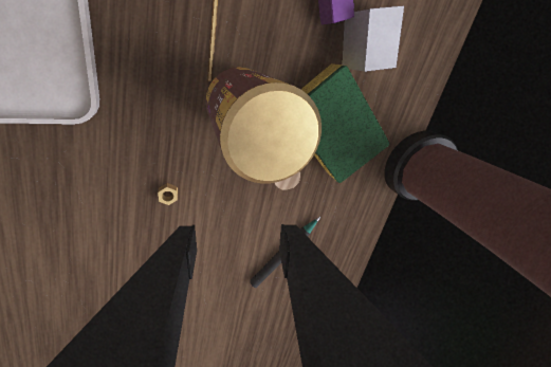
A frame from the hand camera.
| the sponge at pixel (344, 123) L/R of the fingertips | right |
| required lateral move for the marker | right |
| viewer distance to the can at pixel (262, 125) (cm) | 16 |
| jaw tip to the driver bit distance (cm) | 19 |
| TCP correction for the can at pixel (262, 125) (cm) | 2 right; 4 up |
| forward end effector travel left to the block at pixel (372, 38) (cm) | 15 |
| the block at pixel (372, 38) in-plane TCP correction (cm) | 12 right; 9 up |
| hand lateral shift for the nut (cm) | 8 left |
